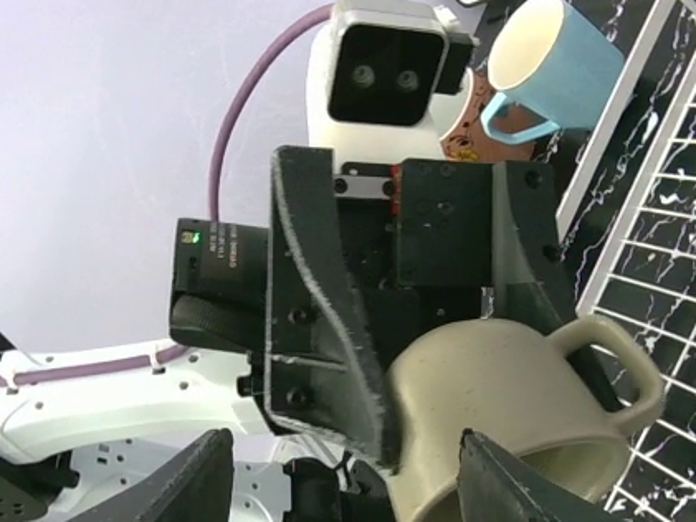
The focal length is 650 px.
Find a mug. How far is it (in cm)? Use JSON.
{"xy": [552, 63], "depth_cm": 50.9}
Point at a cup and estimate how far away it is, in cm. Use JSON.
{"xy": [453, 113], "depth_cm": 61.8}
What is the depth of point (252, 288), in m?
0.317
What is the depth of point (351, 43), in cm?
23.6
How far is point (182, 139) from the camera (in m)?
0.758
